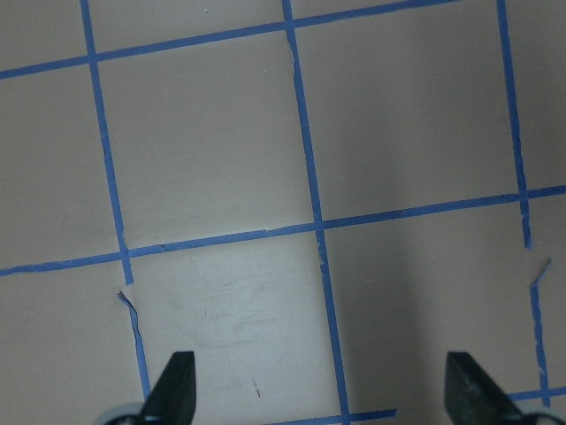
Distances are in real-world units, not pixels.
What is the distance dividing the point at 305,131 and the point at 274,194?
0.083 meters

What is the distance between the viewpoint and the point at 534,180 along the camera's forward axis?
47.7 centimetres

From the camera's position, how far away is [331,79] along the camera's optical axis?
0.481m

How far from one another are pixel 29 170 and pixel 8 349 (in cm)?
22.8

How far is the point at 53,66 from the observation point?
0.493m

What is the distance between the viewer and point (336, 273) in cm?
49.3

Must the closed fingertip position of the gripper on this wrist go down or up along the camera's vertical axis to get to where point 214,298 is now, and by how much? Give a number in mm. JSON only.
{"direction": "down", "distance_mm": 48}

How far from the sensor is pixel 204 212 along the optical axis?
495 mm

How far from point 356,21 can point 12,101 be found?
0.425m

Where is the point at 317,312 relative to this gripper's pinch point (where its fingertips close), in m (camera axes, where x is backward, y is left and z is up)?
(-0.336, -0.025, -0.064)

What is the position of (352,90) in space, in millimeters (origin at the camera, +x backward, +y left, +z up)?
(-480, -77, 142)

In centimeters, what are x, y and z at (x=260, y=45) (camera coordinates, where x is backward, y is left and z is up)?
(-48.2, 3.1, 19.6)

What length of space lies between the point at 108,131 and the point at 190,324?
0.255 metres

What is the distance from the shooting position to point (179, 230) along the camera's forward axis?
1.633ft

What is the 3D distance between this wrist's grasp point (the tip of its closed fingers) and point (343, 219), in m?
0.337

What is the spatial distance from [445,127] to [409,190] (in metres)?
0.085

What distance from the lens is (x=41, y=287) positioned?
0.508m

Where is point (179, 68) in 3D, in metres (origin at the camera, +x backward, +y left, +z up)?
(-0.487, 0.127, 0.170)

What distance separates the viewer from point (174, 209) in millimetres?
497

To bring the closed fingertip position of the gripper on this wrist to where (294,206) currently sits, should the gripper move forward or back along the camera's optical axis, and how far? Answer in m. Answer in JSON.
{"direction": "forward", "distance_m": 0.330}

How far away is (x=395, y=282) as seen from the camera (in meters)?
0.491

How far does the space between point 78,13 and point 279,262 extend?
0.383 meters
